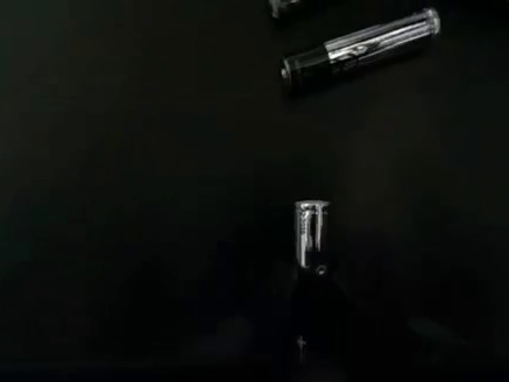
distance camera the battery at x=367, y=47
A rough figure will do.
9 cm
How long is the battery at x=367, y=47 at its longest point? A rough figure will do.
4 cm
